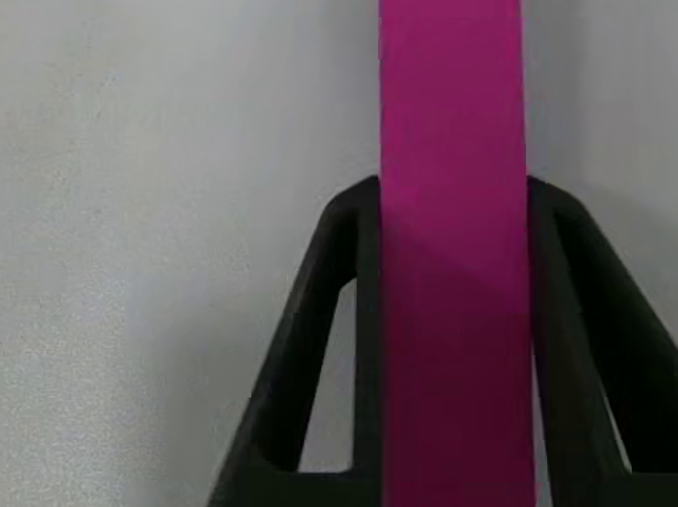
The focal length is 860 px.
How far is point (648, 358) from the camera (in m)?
0.093
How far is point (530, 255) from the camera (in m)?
0.111
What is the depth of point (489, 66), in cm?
11.2
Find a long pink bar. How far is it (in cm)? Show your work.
Pixel: (451, 181)
Edge pixels: (382, 248), (528, 245)
Apparent size = √((528 − 382)² + (248 − 245)²) = 146 px
Real size ≈ 1.9 cm
Depth = focal length × real size / apparent size = 860 × 1.9 / 146 = 11.2 cm
